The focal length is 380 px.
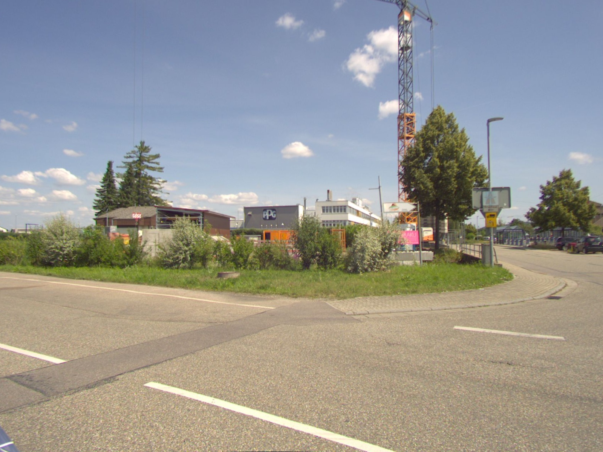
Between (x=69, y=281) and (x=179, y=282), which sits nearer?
(x=179, y=282)

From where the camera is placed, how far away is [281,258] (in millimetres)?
16647

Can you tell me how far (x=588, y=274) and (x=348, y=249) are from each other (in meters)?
9.35

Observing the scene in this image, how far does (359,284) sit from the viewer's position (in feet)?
38.9

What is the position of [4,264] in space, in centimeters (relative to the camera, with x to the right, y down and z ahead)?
(-1708, 220, 2043)

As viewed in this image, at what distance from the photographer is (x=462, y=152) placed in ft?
99.7

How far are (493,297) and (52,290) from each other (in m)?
12.4

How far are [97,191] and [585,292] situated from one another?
2671 inches

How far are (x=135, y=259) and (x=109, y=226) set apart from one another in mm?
40339

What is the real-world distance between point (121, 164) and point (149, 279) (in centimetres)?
6336

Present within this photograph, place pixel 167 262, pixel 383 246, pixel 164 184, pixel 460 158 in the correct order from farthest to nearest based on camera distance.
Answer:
pixel 164 184 > pixel 460 158 > pixel 167 262 > pixel 383 246

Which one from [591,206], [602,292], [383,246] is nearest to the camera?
[602,292]

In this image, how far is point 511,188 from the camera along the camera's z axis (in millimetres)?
16645

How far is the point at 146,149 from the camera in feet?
224

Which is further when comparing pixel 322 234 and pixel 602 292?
pixel 322 234

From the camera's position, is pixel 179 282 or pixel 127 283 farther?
pixel 127 283

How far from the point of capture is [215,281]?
1203cm

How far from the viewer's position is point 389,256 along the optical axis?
16.1 meters

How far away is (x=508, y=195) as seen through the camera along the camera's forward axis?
16752mm

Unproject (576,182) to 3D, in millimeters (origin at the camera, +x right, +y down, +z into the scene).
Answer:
(33912, -5236, 49424)

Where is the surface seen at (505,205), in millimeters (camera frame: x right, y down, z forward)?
(8686, -867, 16814)

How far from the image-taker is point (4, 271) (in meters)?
18.1

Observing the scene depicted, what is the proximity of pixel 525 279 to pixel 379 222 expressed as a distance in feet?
18.3
